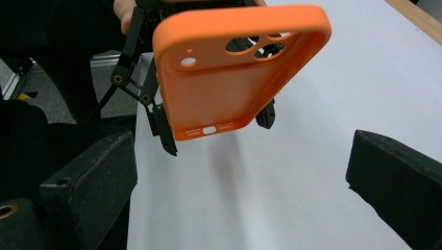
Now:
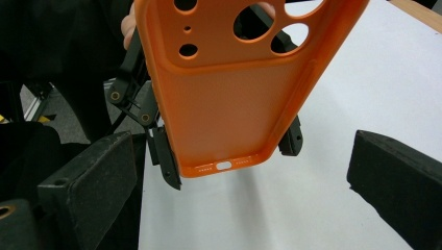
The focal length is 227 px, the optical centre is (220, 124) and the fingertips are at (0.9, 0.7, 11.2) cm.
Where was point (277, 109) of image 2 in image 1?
[256, 93]
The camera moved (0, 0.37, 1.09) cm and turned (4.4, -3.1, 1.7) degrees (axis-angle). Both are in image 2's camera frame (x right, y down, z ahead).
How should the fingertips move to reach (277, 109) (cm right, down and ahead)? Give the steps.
In image 1: (256, 93)
Lens distortion: small
With the camera's turn undone = (256, 93) rotated by (-4.4, 3.1, -1.7) degrees = (268, 109)
Disparity in x = 268 - 277 = -9 px, too small to triangulate
Depth by eye ~ 13.4 cm
Right of the camera = (x - centre x) * depth / focal length = (277 - 220) * 13.4 / 227 = 3.4 cm
Down from the camera = (y - centre y) * depth / focal length = (109 - 124) * 13.4 / 227 = -0.9 cm
From the fingertips = (right, down, depth) - fingertips = (3.4, -0.9, 13.4) - (0.9, 0.7, 11.2) = (2.5, -1.6, 2.2) cm
Is that point where the fingertips would close? no
